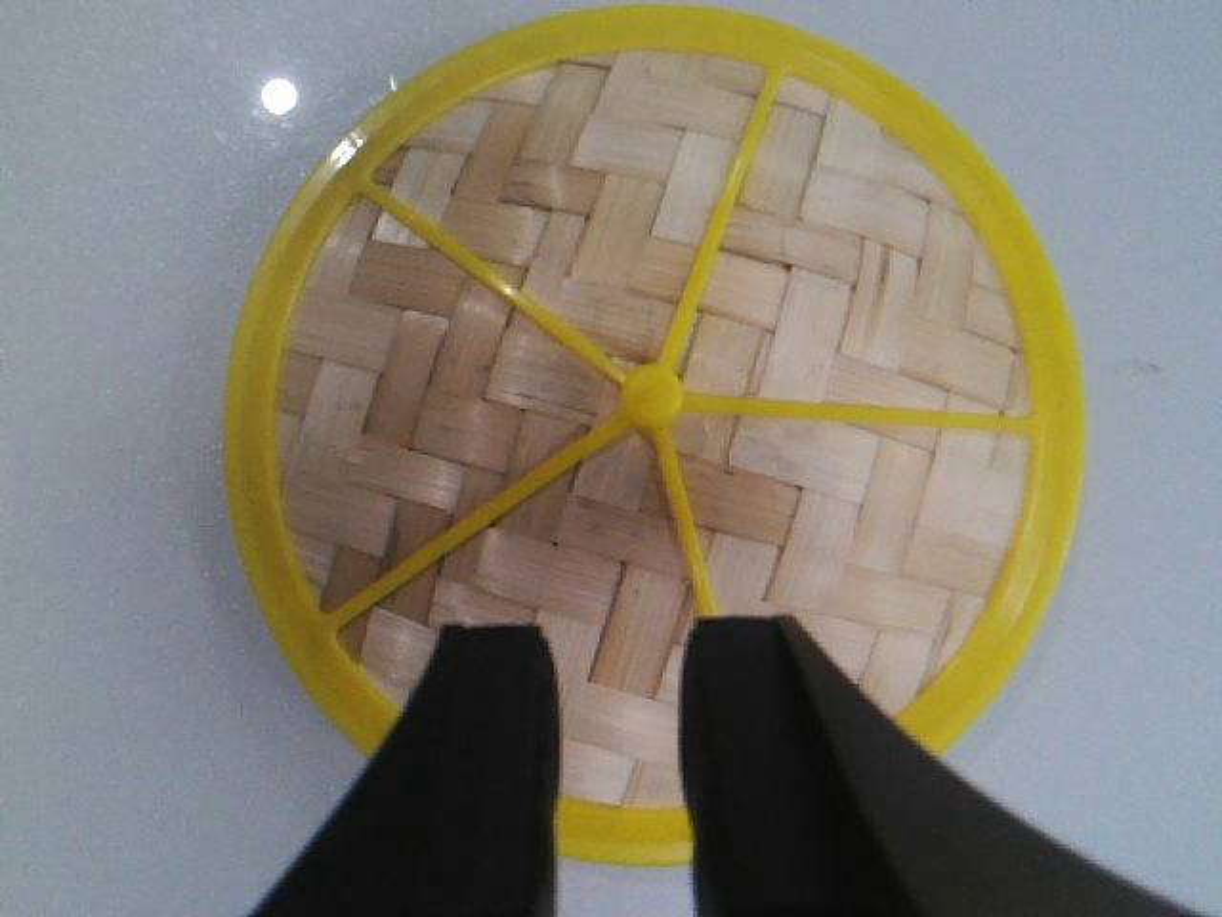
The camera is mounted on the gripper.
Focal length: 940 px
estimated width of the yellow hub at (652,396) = 14 millimetres
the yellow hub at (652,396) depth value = 219 millimetres
